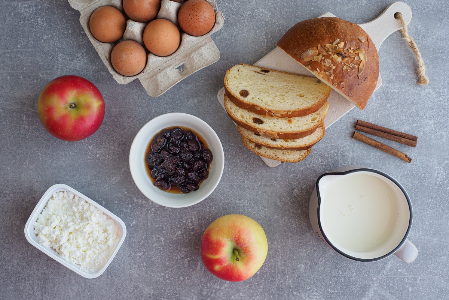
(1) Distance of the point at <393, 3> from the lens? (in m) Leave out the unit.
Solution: 0.427
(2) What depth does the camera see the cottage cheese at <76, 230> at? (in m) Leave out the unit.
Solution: 0.397
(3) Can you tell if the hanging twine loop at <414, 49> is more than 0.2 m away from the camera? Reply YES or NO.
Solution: YES
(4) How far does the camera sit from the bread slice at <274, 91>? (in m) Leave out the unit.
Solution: 0.413
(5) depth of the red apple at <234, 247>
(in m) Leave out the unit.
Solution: 0.394
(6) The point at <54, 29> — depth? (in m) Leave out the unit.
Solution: 0.429
